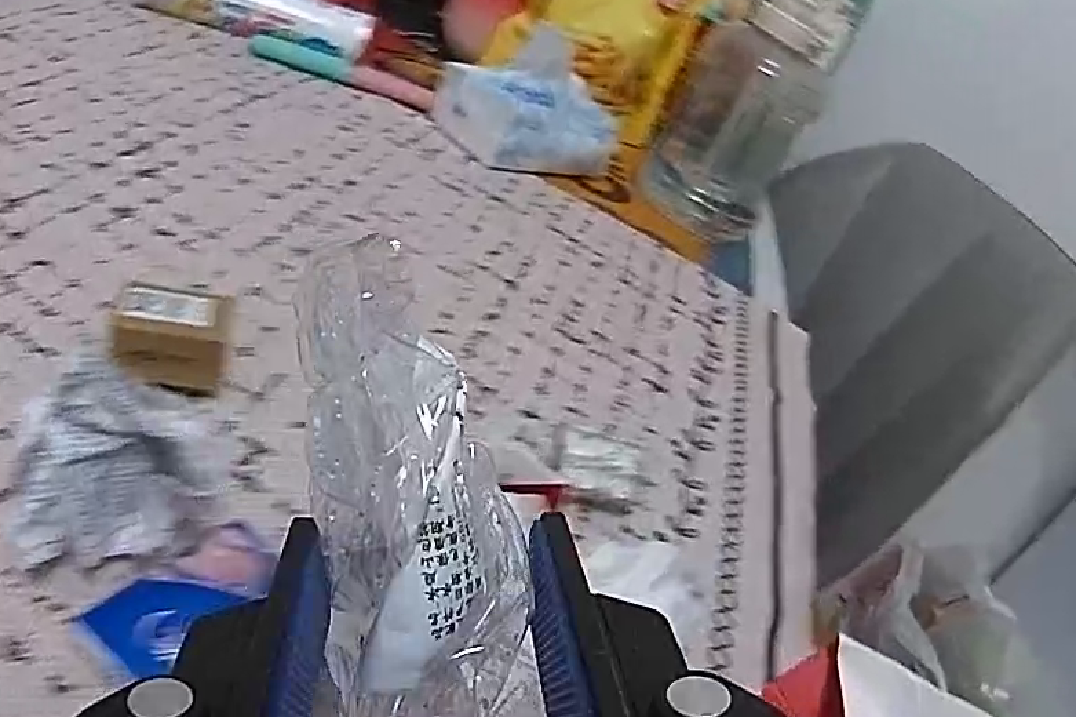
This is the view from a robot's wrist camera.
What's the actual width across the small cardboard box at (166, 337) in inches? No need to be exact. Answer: It's about 2 in across.
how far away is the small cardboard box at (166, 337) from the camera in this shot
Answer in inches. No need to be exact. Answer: Roughly 12 in from the viewpoint.
